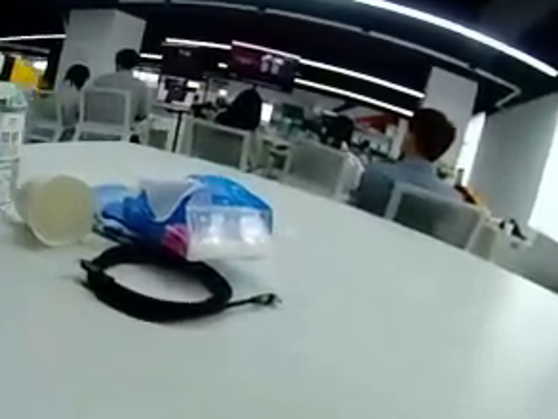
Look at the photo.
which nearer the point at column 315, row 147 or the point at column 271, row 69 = the point at column 315, row 147
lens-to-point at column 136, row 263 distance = 37 centimeters
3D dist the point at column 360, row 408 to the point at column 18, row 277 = 29 centimeters
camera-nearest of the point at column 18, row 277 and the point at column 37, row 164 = the point at column 18, row 277
